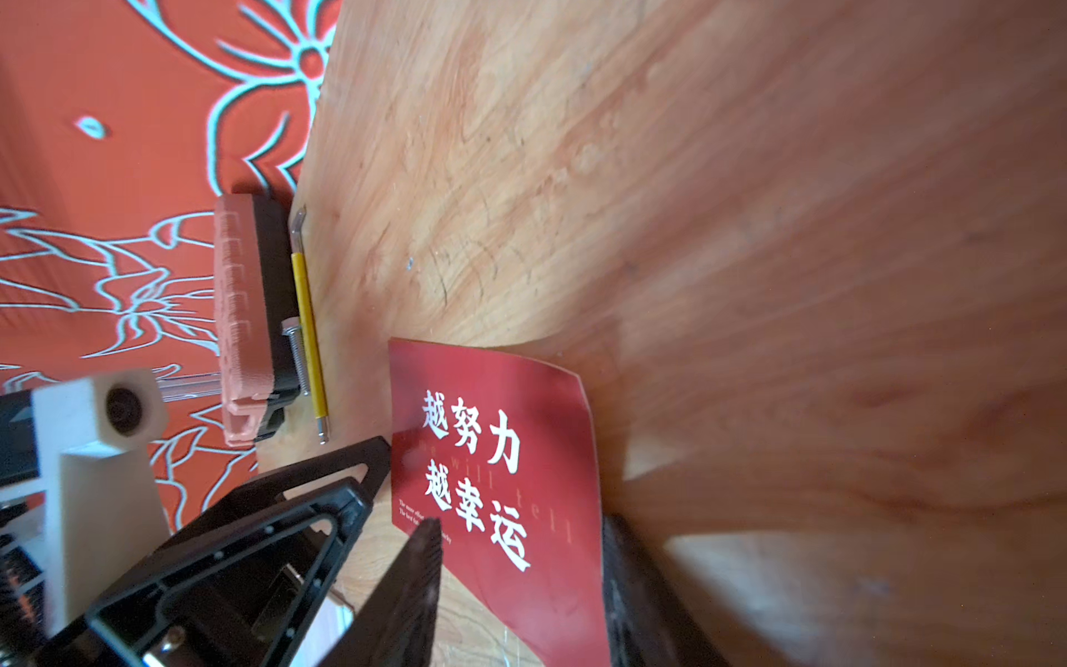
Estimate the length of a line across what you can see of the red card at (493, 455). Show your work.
Actual size ≈ 9.2 cm
Edge pixels: (488, 350), (503, 621)
Size in the image = √((503 − 488)² + (621 − 350)²) = 271 px
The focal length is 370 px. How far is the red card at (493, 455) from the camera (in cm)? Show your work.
Depth = focal length × actual size ÷ size in the image = 370 × 9.2 ÷ 271 = 12.6 cm
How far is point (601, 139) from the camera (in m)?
0.094
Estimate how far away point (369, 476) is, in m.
0.194
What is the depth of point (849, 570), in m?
0.062
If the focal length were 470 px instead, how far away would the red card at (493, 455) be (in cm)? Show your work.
Depth = focal length × actual size ÷ size in the image = 470 × 9.2 ÷ 271 = 16.0 cm
